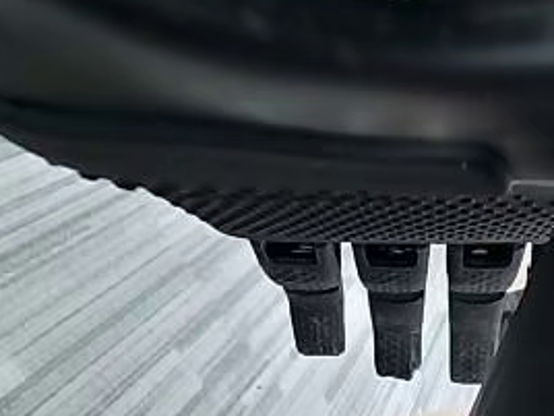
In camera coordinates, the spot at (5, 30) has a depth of 2.5 inches.
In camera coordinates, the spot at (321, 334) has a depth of 6.8 inches.
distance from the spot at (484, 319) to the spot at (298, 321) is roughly 2.0 inches
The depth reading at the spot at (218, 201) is 3.5 inches.
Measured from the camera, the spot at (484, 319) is 5.8 inches away.
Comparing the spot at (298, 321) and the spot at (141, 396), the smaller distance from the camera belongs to the spot at (298, 321).
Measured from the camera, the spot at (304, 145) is 2.6 inches away.
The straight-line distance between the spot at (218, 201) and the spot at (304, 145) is 1.0 inches.
